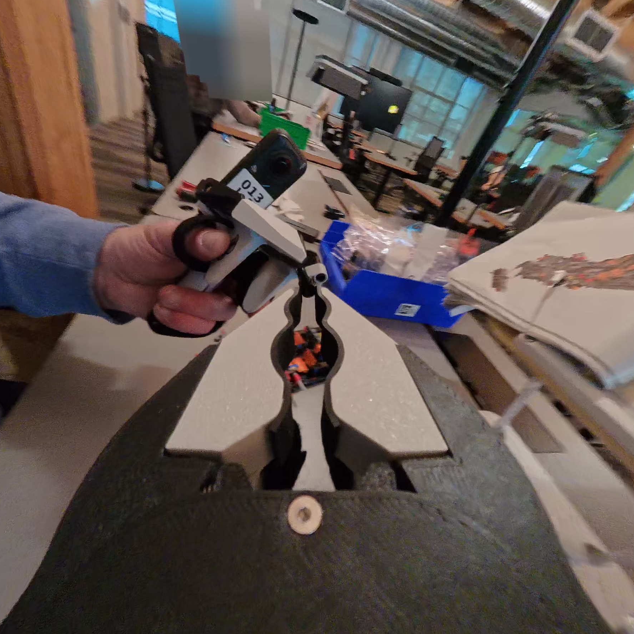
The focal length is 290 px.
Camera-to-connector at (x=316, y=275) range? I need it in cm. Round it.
15 centimetres
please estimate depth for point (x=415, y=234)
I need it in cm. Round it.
48 centimetres
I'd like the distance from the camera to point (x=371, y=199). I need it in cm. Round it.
461 centimetres
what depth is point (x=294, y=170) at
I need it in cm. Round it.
27 centimetres
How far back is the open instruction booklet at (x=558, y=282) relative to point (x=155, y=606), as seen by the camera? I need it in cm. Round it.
28 centimetres
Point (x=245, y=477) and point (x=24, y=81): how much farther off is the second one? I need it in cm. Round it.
34 centimetres
